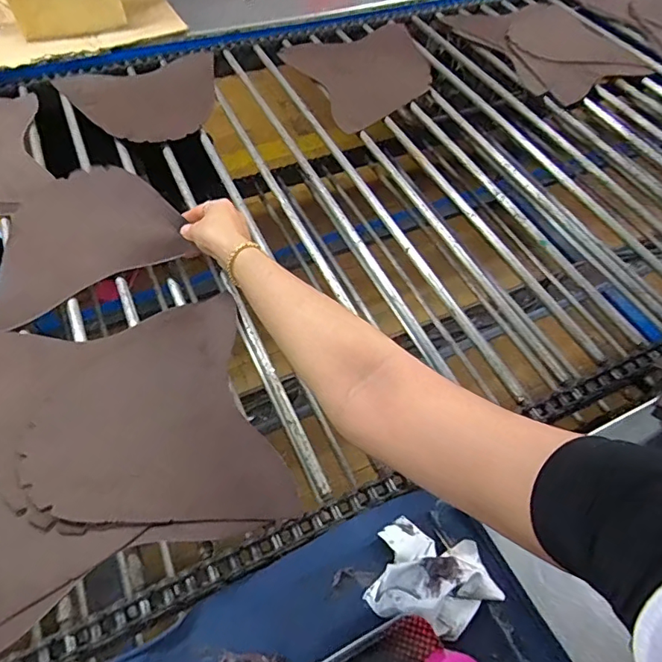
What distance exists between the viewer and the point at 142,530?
0.422 m

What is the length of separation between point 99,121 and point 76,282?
307mm

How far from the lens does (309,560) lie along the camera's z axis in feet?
1.315

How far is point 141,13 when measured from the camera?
858mm

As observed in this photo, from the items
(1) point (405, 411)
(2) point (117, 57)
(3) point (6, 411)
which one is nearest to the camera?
(1) point (405, 411)

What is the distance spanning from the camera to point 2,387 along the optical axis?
0.482 metres

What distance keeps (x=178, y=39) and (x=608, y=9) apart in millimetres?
902

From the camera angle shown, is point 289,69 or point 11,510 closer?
point 11,510

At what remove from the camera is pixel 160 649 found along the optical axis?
0.359 meters

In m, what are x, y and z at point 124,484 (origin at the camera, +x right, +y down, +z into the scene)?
(-0.185, 0.137, 0.441)

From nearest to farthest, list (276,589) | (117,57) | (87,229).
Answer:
(276,589) < (87,229) < (117,57)

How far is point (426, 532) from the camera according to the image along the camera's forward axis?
41.6 cm

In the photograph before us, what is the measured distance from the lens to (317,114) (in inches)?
30.77

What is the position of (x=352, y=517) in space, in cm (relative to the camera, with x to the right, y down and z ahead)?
(1.9, 16.1, 42.6)

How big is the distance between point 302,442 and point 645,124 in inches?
31.17

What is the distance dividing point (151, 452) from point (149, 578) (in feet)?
0.347

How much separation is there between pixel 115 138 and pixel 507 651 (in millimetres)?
762

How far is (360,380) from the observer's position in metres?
0.372

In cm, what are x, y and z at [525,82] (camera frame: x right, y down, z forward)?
(34.2, -43.8, 86.8)

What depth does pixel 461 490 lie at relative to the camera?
0.303 metres

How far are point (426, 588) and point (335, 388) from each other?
15.8cm

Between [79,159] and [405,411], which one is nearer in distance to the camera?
[405,411]
